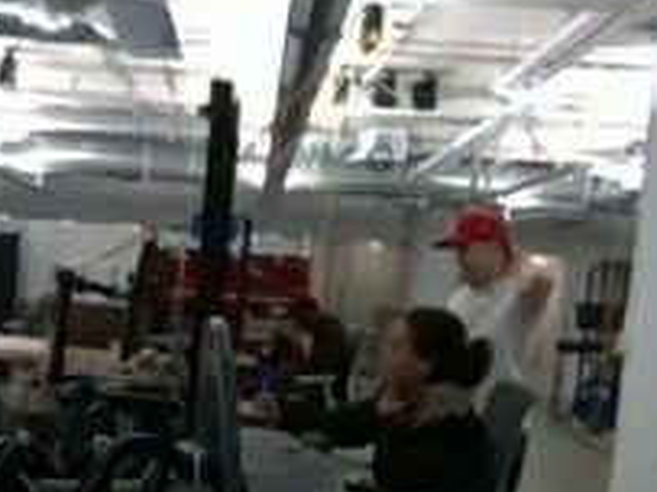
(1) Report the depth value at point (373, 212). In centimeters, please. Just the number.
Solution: 588.2
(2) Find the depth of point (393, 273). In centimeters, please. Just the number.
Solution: 579.2
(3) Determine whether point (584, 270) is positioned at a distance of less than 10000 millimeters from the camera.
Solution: yep
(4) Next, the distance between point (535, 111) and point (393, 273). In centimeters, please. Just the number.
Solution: 112.8
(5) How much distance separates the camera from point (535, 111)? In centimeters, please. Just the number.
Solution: 590.5
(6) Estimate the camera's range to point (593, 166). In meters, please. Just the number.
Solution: 5.947
